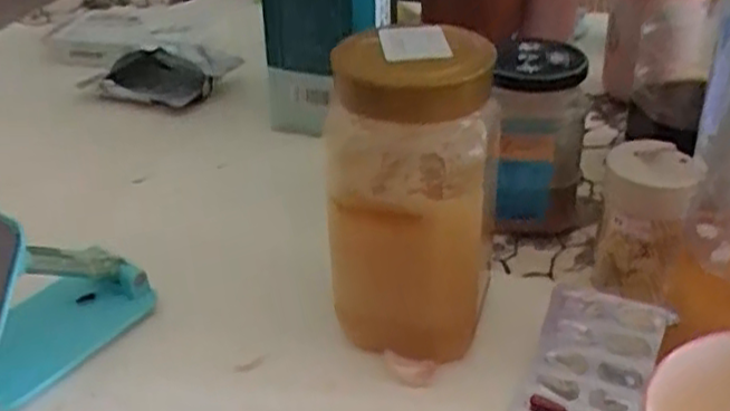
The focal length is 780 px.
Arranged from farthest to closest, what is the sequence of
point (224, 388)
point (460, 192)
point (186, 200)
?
point (186, 200), point (224, 388), point (460, 192)

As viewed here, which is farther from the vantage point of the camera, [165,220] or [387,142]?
[165,220]

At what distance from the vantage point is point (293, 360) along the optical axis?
41.1cm

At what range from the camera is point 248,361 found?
40.7cm

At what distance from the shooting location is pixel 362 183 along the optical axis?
368 millimetres

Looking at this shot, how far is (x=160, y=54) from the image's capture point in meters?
0.70

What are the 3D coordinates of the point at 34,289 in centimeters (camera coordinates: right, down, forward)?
(-17.8, 4.5, 41.8)

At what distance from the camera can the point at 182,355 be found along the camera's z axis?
1.359 feet

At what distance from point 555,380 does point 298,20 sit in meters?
0.37

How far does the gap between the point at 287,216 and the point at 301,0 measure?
0.17 m

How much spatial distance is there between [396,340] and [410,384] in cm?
2.4

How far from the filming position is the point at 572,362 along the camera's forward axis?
385mm

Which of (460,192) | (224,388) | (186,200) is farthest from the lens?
(186,200)

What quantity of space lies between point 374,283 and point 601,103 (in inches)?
14.85

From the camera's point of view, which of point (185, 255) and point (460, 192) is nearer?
point (460, 192)

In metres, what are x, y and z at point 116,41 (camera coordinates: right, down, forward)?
(-0.225, -0.148, 0.703)

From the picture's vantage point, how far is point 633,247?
42.1 centimetres

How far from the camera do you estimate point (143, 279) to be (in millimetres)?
444

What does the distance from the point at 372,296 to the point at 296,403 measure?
0.07 metres

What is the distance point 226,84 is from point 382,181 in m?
0.38

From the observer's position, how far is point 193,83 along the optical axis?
67.3 centimetres

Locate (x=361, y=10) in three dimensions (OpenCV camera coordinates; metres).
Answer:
(-0.003, -0.155, 0.620)

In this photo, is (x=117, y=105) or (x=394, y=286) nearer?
(x=394, y=286)
